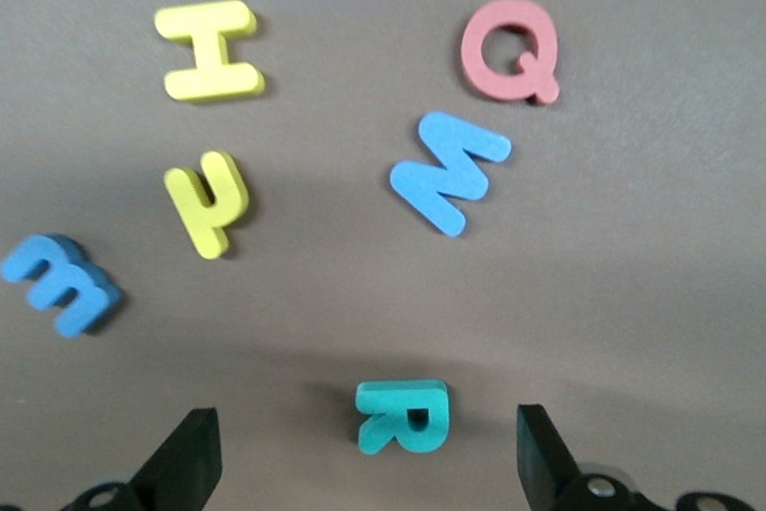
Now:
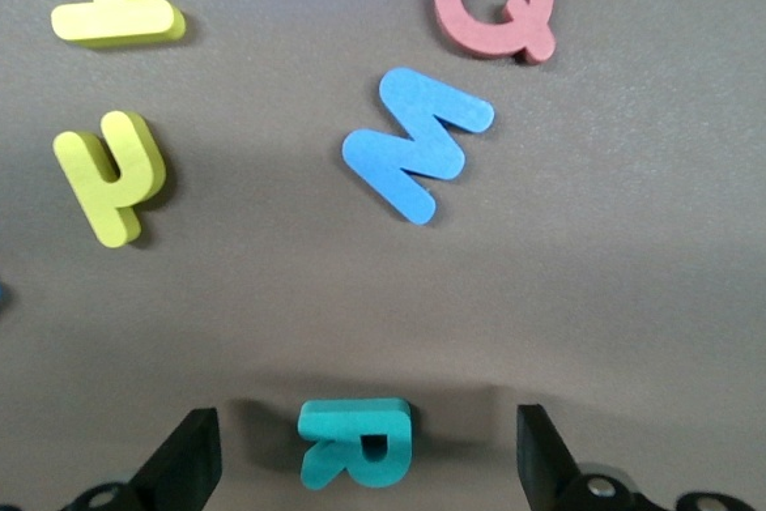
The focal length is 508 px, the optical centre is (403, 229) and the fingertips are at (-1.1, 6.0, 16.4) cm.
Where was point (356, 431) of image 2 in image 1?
[403, 406]
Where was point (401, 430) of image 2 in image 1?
[440, 405]
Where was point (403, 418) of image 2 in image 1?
[441, 396]
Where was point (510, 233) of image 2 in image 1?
[527, 241]
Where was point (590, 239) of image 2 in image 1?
[593, 246]
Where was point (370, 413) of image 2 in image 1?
[414, 392]
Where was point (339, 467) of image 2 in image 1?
[389, 435]
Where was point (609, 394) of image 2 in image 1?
[615, 375]
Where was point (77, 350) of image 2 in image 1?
[178, 342]
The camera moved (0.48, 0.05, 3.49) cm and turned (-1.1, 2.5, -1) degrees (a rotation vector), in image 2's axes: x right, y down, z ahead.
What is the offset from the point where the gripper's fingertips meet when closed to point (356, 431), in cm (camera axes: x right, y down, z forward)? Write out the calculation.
Same point in image 1: (403, 406)
Lens distortion: small
Corrected for the turn = (403, 406) rotated by (1.1, -2.5, 1) degrees = (378, 395)
Parallax in y = 395 − 431 = -36 px
Pixels from centre = 395 − 229 = 166 px
Depth = (focal length × move down − pixels from centre × move ahead) ÷ parallax = (508 × 0.05 − 166 × 3.49) ÷ (-36) = (25.4 − 579.34) ÷ (-36) = -553.94 ÷ (-36) = 15.4 cm
Right of the camera = (x − centre x) × depth ÷ focal length = (356 − 403) × 15.4 ÷ 508 = -1.4 cm
Down from the camera = (y − centre y) × depth ÷ focal length = (431 − 229) × 15.4 ÷ 508 = 6.1 cm
From the fingertips = (right, down, depth) − fingertips = (-1.4, 6.1, 15.4) − (-1.1, 6.0, 16.4) = (-0.3, 0.1, -1.0) cm
Between the fingers? yes
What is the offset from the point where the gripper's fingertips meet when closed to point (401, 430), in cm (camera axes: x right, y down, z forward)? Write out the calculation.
Same point in image 1: (440, 405)
Lens distortion: small
Corrected for the turn = (440, 405) rotated by (1.1, -2.5, 1) degrees = (415, 394)
Parallax in y = 394 − 430 = -36 px
Pixels from centre = 394 − 229 = 165 px
Depth = (focal length × move down − pixels from centre × move ahead) ÷ parallax = (508 × 0.05 − 165 × 3.49) ÷ (-36) = (25.4 − 575.85) ÷ (-36) = -550.45 ÷ (-36) = 15.3 cm
Right of the camera = (x − centre x) × depth ÷ focal length = (401 − 403) × 15.3 ÷ 508 = -0.1 cm
Down from the camera = (y − centre y) × depth ÷ focal length = (430 − 229) × 15.3 ÷ 508 = 6.1 cm
From the fingertips = (right, down, depth) − fingertips = (-0.1, 6.1, 15.3) − (-1.1, 6.0, 16.4) = (1.0, 0.1, -1.1) cm
Between the fingers? yes
